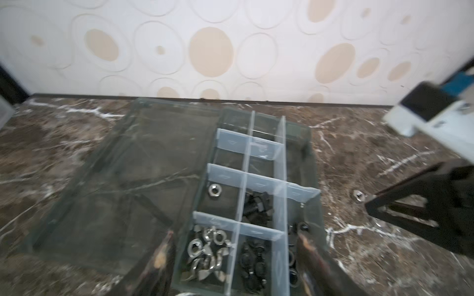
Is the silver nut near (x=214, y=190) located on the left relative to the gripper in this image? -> Yes.
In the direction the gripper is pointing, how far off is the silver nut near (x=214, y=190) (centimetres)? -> Approximately 17.3 cm.
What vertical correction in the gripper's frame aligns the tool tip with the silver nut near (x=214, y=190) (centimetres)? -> 11.4 cm down.
